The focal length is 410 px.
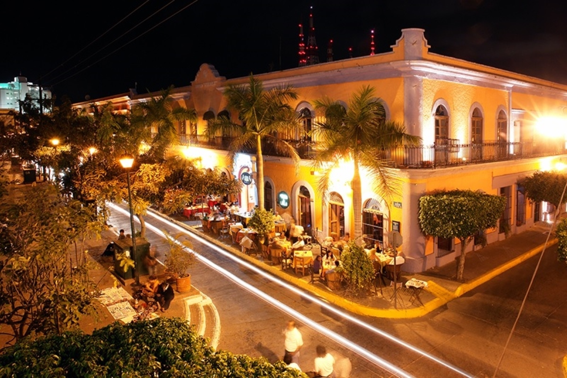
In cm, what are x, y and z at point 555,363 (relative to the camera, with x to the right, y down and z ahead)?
(648, 416, 987)

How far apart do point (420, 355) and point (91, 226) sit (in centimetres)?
820

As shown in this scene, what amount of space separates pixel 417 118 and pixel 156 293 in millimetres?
11720

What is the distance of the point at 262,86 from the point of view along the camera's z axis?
23.5 metres

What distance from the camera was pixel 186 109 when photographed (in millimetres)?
27172

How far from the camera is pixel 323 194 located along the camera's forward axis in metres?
16.4

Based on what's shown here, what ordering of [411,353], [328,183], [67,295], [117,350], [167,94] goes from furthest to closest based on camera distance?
[167,94] → [328,183] → [411,353] → [67,295] → [117,350]

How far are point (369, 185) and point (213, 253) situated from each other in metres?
7.69

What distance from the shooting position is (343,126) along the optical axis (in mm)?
14758

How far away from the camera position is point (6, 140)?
87.7ft

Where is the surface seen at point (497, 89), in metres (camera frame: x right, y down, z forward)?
(10.91, -5.07, 21.11)

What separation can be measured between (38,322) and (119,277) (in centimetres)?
980

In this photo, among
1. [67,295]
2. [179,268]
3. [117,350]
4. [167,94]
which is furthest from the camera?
[167,94]

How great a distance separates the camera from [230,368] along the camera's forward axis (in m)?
4.39

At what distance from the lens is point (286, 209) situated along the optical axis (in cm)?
2238

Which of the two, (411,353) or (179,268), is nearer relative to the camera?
(411,353)

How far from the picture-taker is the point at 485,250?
61.6 ft

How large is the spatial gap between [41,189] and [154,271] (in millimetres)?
9510

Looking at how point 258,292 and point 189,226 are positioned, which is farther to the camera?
point 189,226

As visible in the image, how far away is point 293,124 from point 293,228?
491 centimetres

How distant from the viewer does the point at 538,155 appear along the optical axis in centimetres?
2220

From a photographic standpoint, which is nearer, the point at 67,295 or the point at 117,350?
the point at 117,350

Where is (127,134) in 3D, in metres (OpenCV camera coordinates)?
(-6.35, -2.23, 16.91)
